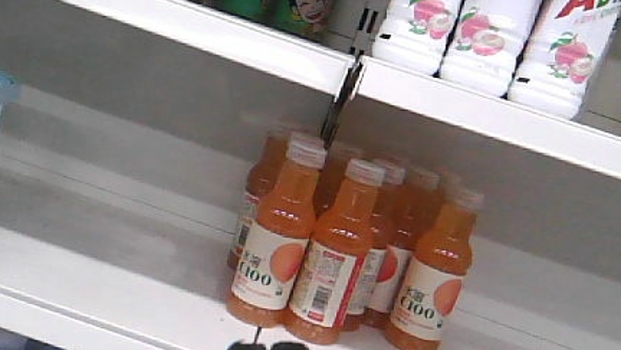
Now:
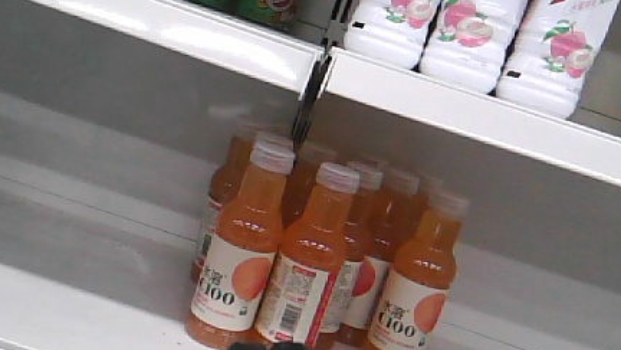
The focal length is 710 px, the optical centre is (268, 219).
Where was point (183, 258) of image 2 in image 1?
[221, 248]
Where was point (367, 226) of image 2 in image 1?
[390, 218]
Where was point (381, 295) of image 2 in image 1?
[403, 281]
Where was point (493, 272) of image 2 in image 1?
[507, 264]
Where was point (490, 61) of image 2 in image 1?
[502, 68]
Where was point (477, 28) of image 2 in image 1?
[491, 39]
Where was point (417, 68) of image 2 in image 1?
[437, 74]
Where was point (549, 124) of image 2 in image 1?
[556, 125]
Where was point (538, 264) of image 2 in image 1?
[549, 256]
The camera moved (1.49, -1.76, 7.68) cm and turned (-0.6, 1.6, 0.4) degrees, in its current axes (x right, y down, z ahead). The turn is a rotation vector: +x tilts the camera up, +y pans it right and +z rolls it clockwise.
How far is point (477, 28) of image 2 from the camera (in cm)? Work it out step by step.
Match in image 1: (491, 39)
Lens distortion: small
Without the rotation = (491, 39) rotated by (0.6, -1.6, -0.4) degrees = (469, 31)
Disparity in x = 469 − 477 = -8 px, too small to triangulate
Depth by eye ≈ 54.9 cm
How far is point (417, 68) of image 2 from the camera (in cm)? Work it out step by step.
Match in image 1: (437, 74)
Lens distortion: small
Without the rotation = (437, 74) rotated by (0.6, -1.6, -0.4) degrees = (415, 66)
Disparity in x = 415 − 417 = -2 px, too small to triangulate
Depth by eye ≈ 58.8 cm
